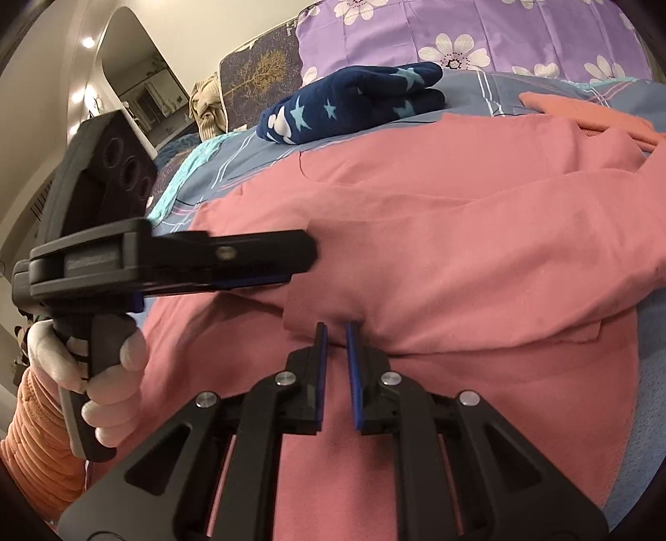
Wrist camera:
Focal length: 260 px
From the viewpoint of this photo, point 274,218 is 0.223 m away.
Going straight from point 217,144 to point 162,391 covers 0.716 m.
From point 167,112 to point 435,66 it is 3.997 m.
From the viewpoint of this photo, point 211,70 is 1.061 m away.
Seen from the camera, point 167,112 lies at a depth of 2.664 m.
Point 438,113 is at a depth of 0.250 m.
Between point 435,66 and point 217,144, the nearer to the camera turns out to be point 435,66.
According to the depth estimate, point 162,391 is 0.145 m from the camera.
